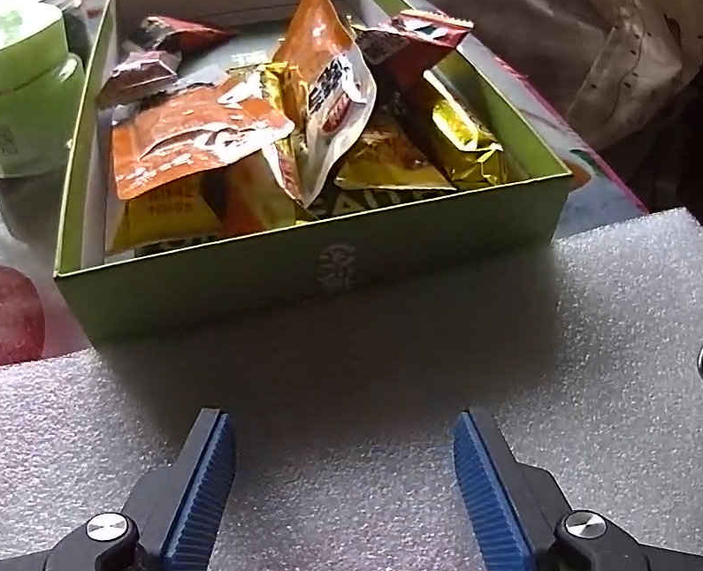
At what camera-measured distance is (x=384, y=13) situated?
0.871ft

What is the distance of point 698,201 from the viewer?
0.69 m

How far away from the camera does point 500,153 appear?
6.57 inches

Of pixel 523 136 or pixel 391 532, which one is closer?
pixel 391 532

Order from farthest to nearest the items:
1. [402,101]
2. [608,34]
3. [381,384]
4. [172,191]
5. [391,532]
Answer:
[608,34], [402,101], [172,191], [381,384], [391,532]

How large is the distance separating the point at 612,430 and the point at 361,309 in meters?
0.08

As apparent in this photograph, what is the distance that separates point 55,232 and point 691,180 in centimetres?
80.8

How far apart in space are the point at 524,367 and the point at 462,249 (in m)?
0.04

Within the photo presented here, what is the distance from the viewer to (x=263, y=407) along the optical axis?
0.13 metres

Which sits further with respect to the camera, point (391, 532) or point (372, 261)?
point (372, 261)

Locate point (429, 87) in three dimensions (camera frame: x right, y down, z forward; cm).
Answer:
(3.0, -7.5, 19.5)

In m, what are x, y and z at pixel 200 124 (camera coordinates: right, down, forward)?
(-0.049, -0.052, 0.166)

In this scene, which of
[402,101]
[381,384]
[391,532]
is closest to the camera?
[391,532]

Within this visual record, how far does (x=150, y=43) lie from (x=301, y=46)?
93mm

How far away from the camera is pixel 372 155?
0.571ft

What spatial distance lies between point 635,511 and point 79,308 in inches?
5.98

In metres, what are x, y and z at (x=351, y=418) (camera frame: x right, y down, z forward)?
(0.000, 0.033, 0.133)

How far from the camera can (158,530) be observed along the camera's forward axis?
7.5cm

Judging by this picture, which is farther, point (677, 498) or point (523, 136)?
point (523, 136)

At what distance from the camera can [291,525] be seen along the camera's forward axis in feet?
0.38

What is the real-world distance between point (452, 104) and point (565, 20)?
0.48 metres

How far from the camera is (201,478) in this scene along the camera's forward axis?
3.64 inches

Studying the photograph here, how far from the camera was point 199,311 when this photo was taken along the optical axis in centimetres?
14.6
